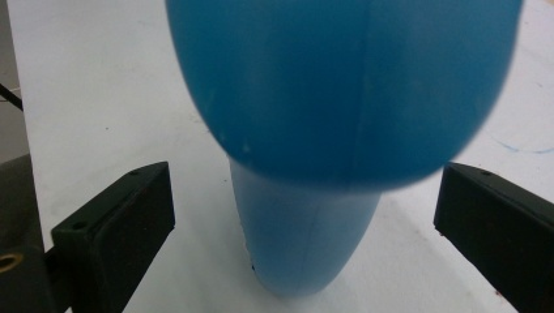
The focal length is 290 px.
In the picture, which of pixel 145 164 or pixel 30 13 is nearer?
pixel 145 164

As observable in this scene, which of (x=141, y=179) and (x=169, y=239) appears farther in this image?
(x=169, y=239)

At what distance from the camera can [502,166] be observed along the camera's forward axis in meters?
0.20

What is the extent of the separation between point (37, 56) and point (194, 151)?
19.3 cm

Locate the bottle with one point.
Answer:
[340,131]

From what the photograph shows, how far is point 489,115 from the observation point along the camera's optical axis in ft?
0.73

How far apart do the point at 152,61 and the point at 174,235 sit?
0.543ft

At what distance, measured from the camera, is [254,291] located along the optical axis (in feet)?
0.52

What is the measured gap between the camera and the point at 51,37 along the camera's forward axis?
27.6cm

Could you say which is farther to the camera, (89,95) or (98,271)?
(89,95)

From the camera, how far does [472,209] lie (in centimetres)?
7.8

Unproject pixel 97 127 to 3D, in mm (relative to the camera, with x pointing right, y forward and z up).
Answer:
(-138, 218, 22)

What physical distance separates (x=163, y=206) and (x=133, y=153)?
0.14 metres

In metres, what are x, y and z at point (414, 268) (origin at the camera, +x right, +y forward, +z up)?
(0.080, 0.163, -0.065)

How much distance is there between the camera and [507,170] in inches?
7.76

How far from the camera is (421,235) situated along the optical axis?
17.3cm

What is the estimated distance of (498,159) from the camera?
202mm
